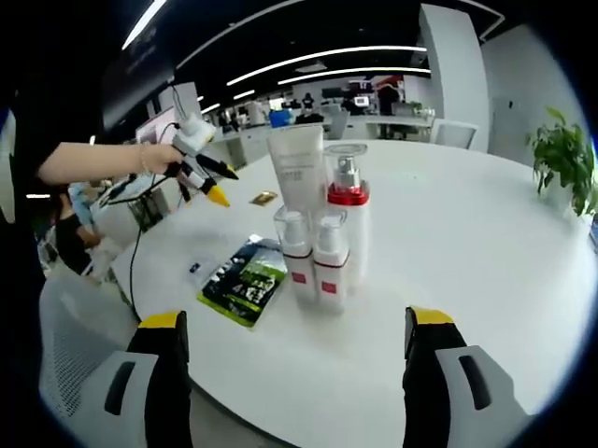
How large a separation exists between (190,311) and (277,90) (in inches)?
224.97

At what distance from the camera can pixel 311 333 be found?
194mm

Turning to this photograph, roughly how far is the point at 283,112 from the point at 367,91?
2.912 metres

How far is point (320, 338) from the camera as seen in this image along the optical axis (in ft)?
0.612

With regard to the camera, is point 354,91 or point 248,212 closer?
point 248,212

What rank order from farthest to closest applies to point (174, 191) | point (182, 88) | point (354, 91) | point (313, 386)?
1. point (354, 91)
2. point (182, 88)
3. point (174, 191)
4. point (313, 386)

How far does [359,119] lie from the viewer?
2.359 metres

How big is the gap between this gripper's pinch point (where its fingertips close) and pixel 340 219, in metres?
0.068

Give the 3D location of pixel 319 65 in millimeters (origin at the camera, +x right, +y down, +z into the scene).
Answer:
(607, -4179, 3921)

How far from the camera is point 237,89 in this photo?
4254mm

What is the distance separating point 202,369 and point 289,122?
290.8cm

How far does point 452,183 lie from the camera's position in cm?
41.9

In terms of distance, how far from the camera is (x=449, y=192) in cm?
38.1

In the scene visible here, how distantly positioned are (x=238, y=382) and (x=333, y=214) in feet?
0.639

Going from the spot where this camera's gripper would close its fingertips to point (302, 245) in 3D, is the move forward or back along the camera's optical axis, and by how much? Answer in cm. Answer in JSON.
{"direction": "forward", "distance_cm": 4.9}

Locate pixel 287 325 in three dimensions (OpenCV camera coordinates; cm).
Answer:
(-1.0, 11.6, 20.8)

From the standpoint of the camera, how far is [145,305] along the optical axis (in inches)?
9.98

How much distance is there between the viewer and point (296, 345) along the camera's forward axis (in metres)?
0.183

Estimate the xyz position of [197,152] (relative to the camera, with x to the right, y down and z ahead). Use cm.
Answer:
(-19.7, -14.5, 34.3)

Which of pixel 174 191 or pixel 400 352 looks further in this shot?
pixel 174 191

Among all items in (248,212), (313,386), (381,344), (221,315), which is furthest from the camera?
(248,212)

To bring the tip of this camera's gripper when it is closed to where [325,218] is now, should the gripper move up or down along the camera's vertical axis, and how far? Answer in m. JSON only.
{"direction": "up", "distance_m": 0.060}

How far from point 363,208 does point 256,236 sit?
24.6 centimetres

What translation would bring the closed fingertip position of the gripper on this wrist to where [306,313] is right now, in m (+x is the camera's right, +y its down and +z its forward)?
(0.001, 0.049, 0.090)

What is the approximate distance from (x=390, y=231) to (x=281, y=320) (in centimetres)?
22.7

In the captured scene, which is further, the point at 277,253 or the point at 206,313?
the point at 277,253

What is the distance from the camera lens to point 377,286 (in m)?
0.228
